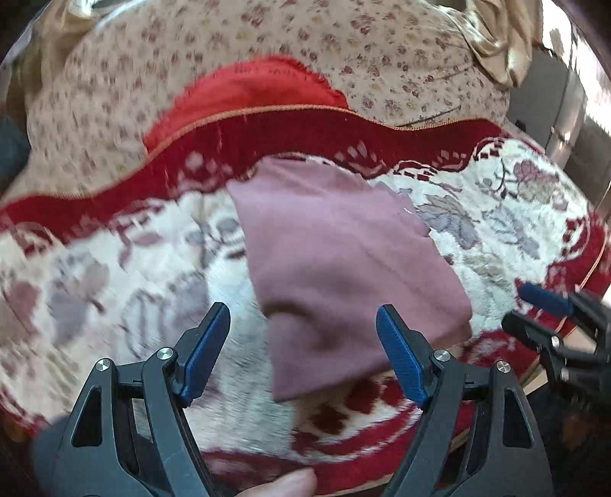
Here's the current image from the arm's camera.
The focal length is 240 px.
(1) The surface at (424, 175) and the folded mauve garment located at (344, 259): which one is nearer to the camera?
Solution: folded mauve garment located at (344, 259)
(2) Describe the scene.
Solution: A mauve piece of fabric lies on a cream and dark red floral cloth, with black and blue gripper jaws in the foreground. Behind it are a bright red cloth and a pale fabric with a small floral print. Another black and blue gripper is partly visible at the right edge.
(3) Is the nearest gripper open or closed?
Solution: It's open.
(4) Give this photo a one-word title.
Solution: Laundry
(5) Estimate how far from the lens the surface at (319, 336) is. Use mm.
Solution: 171
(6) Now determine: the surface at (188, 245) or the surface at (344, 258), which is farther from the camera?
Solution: surface at (188, 245)
